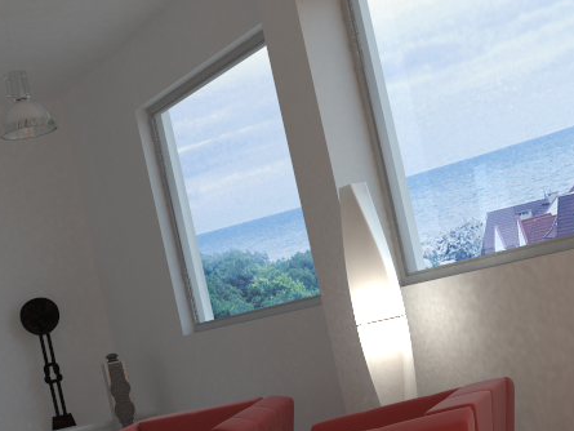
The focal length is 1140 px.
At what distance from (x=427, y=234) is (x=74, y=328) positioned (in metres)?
4.61

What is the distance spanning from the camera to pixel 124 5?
8007 millimetres

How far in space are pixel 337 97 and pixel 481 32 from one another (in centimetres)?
107

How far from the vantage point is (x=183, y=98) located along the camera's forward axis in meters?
8.57

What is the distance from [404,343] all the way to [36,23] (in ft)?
12.1

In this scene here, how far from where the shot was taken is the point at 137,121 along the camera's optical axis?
902cm

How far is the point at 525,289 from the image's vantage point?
554cm

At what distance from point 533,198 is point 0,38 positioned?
13.8 feet

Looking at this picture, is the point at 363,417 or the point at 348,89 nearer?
the point at 363,417

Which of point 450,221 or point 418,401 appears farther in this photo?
point 450,221

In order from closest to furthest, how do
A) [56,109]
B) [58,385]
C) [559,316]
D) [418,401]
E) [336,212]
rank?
[418,401] → [559,316] → [336,212] → [58,385] → [56,109]

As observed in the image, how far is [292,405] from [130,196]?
3.17 meters

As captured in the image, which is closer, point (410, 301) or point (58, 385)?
point (410, 301)

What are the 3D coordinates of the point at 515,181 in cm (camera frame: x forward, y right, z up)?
(569, 113, 17)

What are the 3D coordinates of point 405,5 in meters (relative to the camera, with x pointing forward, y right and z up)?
(6.24, 0.63, 1.11)

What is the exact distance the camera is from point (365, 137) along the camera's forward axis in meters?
6.61

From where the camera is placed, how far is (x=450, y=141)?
6.07m

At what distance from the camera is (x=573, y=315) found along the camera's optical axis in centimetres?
529

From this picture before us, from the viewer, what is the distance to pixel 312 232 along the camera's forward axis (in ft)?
22.0

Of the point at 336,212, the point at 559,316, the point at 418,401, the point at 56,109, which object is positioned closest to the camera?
the point at 418,401

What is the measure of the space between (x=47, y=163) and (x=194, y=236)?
6.88 feet

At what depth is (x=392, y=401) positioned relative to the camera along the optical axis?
590 cm

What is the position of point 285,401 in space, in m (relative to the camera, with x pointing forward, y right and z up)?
(6.68, -0.01, -1.10)
